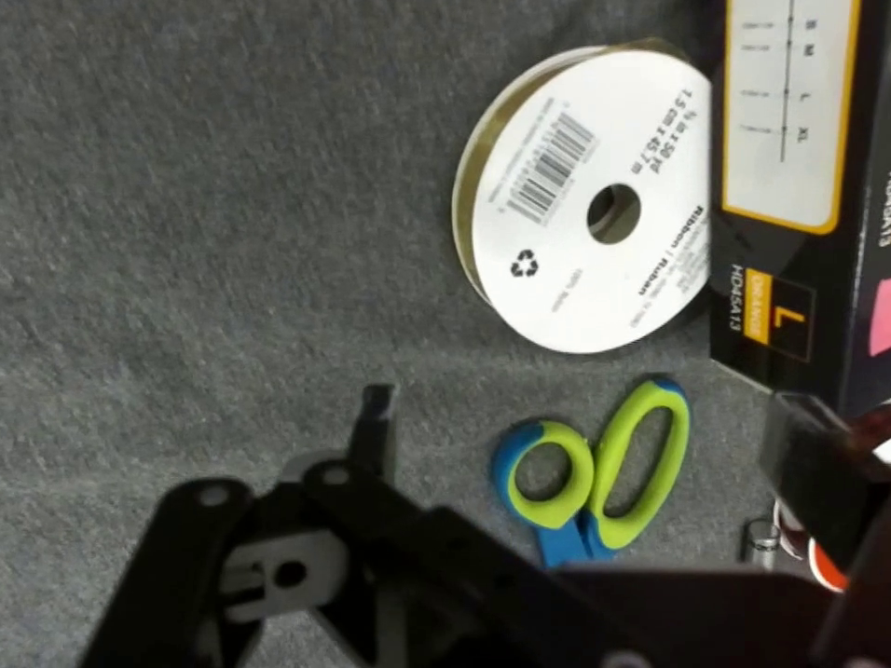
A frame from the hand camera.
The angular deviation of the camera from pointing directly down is 28 deg.
